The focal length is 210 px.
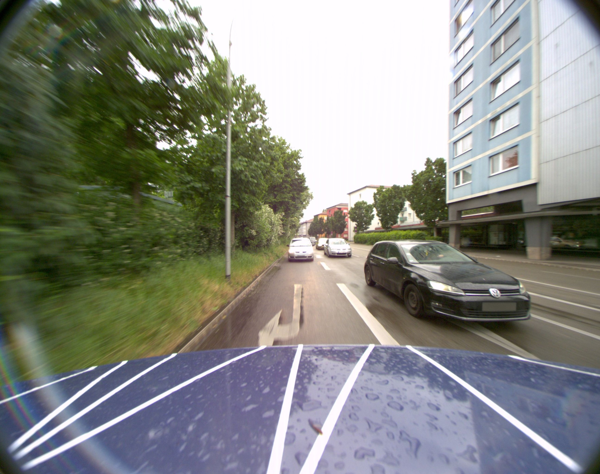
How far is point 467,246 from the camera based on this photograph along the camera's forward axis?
23.6 m

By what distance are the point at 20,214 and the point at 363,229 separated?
51.9m

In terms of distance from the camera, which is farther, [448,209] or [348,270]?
[448,209]

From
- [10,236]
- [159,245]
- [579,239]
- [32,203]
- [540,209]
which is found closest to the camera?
[10,236]

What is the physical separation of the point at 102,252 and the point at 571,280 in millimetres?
13898

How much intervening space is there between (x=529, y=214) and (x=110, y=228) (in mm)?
19546

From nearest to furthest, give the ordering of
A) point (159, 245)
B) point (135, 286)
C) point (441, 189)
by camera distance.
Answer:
point (135, 286), point (159, 245), point (441, 189)

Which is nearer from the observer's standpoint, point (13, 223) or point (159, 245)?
point (13, 223)

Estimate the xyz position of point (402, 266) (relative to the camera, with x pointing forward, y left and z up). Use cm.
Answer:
(490, -235, -64)

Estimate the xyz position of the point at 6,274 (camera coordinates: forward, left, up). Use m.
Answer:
(1.85, 2.59, -0.31)

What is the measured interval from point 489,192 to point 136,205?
21.0 m

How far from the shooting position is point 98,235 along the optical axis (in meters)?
3.89

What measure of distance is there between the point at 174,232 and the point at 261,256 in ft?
23.5

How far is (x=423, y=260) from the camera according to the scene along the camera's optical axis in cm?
569

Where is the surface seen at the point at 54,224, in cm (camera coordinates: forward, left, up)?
(236, 277, 16)

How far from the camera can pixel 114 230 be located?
4.27 meters

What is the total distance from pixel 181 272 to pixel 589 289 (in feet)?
38.5

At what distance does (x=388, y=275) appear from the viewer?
5.05 metres

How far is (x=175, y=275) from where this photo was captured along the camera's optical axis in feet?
18.5

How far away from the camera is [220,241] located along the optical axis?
35.4 ft

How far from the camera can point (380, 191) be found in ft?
127

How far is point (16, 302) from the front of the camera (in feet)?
6.85
